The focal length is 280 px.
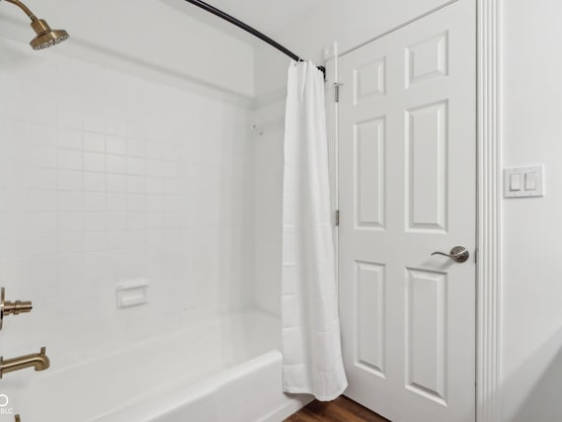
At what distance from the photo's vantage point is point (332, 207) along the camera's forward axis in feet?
5.28

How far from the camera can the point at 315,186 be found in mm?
1454

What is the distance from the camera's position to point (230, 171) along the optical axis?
2.09 meters

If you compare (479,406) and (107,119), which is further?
(107,119)

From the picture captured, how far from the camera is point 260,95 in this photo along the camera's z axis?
212 centimetres

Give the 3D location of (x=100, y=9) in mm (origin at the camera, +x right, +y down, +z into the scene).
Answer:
(-971, -1084, 1508)

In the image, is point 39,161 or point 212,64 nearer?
point 39,161

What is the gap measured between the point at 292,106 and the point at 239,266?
4.02ft

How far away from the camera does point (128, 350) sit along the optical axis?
156cm

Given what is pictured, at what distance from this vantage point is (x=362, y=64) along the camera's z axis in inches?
57.9

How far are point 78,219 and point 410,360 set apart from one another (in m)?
1.81

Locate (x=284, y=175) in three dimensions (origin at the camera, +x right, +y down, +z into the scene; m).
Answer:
(0.02, -0.19, 1.49)

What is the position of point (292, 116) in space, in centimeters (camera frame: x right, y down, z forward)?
(7, -52, 152)

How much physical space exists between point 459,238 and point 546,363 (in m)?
0.51

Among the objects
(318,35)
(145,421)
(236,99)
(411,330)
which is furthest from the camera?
(236,99)

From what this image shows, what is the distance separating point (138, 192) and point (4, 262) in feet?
2.17

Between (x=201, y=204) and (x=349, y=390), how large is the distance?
1457mm

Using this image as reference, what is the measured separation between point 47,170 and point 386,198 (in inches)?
66.2

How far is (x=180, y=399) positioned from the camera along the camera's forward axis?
1085mm

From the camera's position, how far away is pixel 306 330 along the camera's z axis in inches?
59.2

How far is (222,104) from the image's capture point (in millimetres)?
2033

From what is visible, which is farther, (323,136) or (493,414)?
(323,136)

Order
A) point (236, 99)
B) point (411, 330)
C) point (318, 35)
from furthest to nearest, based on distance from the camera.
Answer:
point (236, 99) > point (318, 35) > point (411, 330)
